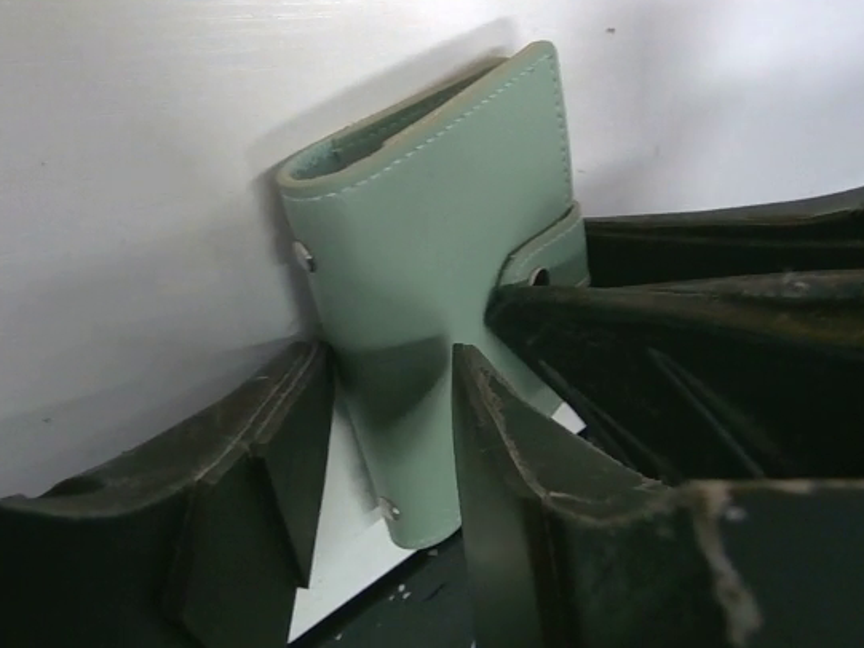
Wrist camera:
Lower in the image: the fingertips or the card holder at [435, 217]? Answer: The fingertips.
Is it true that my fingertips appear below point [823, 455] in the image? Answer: No.
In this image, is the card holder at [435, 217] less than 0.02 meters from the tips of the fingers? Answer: No.
